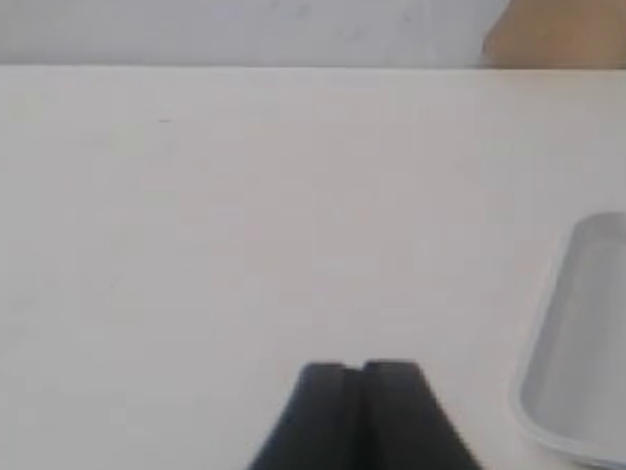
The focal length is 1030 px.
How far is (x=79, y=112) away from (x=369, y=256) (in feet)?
0.900

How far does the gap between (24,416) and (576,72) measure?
0.441 metres

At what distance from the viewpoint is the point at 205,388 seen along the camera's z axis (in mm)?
441

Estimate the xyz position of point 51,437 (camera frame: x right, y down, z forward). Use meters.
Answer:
(-0.103, 0.079, 0.422)

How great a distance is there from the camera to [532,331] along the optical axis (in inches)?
17.42

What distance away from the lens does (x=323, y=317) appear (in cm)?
47.8

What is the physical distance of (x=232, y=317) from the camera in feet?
1.586

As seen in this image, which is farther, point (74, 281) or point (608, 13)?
point (608, 13)

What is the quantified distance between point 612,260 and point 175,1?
378 mm

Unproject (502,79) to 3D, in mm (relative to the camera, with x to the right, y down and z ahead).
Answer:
(130, -107, 700)

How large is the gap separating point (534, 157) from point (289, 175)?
0.143m

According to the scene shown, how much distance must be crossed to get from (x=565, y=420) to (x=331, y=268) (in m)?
0.147

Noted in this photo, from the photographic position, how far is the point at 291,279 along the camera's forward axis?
0.505 meters

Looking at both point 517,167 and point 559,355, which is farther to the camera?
point 517,167

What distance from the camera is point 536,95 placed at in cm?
67.3

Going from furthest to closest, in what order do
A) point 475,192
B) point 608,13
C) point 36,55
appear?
point 36,55, point 608,13, point 475,192

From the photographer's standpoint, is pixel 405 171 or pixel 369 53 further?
pixel 369 53

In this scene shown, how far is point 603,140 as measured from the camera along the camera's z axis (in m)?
0.612

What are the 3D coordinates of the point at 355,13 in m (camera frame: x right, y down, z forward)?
(0.029, -0.154, 0.709)

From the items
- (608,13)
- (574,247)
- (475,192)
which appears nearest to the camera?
(574,247)

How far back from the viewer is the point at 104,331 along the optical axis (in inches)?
18.93

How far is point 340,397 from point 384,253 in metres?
0.415

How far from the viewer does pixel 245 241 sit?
539 millimetres
